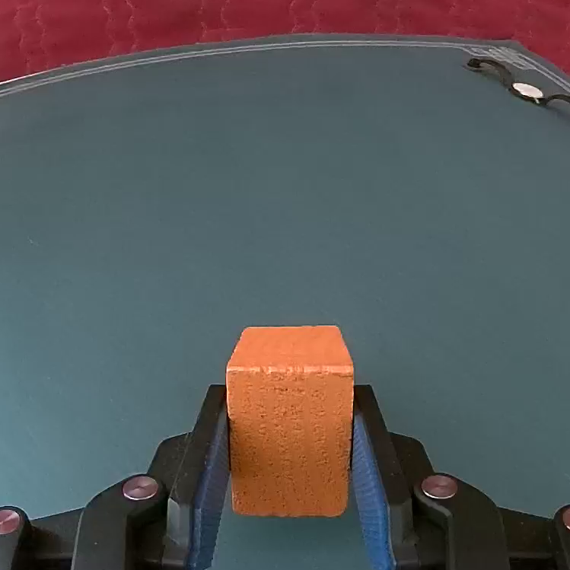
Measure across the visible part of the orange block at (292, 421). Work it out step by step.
Actual span ≈ 2.8 cm
Endpoints: (230, 421), (351, 421)
Span in pixels = 351 - 230 = 121 px
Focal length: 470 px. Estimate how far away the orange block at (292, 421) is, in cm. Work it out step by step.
Depth = focal length * actual span / span in pixels = 470 * 2.8 / 121 = 10.9 cm
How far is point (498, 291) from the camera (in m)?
0.196
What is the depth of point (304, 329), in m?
0.133
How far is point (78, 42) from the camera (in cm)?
40.6
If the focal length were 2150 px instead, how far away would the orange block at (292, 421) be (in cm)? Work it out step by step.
Depth = focal length * actual span / span in pixels = 2150 * 2.8 / 121 = 49.8 cm
